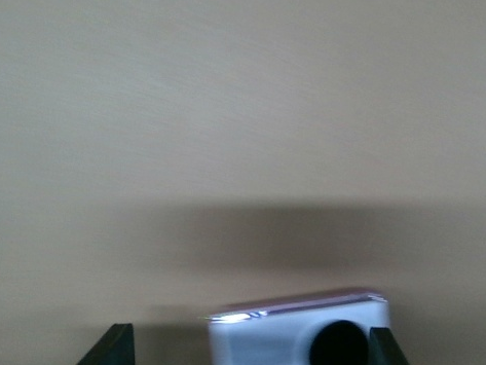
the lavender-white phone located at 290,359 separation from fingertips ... 1.9 cm
